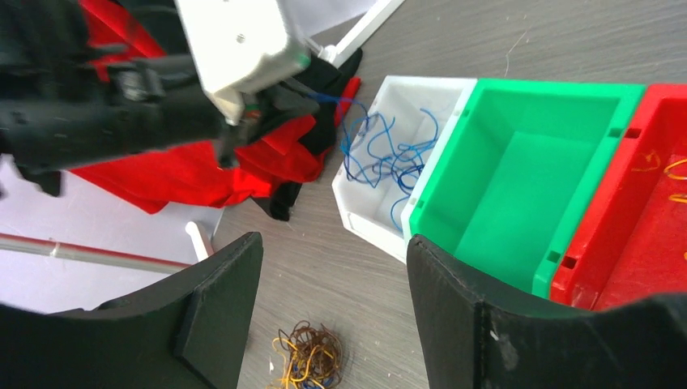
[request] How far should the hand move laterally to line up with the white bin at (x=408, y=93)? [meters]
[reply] Lining my fingers up with the white bin at (x=408, y=93) takes a sideways move of 0.081 m right.
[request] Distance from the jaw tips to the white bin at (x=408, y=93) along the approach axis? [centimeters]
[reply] Moving straight along its axis, the tool tip reaches the level of the white bin at (x=408, y=93) after 25.8 cm.
